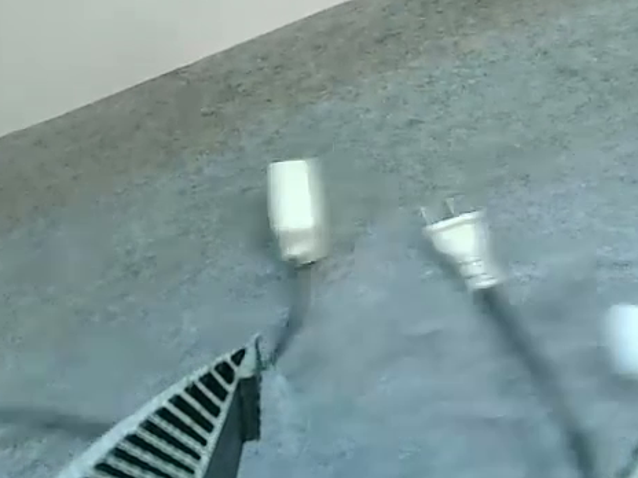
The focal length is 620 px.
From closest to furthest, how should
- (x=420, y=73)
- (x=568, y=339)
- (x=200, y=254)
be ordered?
1. (x=568, y=339)
2. (x=200, y=254)
3. (x=420, y=73)

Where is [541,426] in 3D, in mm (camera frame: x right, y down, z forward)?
(81, 69, 230)

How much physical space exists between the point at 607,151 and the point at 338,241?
0.137 metres

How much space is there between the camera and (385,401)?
0.818ft

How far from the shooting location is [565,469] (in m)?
0.218

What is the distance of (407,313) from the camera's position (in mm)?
275

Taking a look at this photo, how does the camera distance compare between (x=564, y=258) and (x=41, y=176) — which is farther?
(x=41, y=176)

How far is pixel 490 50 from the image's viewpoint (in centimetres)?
39.2

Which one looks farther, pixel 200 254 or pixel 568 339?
pixel 200 254

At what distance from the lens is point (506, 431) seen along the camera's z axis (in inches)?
9.08

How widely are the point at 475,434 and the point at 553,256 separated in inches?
3.60

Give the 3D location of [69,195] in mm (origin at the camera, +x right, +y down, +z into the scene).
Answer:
(-161, -28, 396)

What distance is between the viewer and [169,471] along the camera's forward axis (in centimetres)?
9.1

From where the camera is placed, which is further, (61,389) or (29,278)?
(29,278)

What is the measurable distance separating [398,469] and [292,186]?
0.554 ft

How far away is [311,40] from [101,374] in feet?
0.916

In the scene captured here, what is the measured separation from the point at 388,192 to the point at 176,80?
0.216 m

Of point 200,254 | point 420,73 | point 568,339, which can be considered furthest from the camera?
point 420,73

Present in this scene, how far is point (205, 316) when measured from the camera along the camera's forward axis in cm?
30.1

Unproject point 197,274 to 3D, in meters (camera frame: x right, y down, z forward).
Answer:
(-0.064, 0.018, 0.322)

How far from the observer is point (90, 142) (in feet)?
1.425

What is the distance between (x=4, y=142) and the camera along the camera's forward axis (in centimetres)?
46.4

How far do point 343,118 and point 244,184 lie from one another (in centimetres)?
7.4
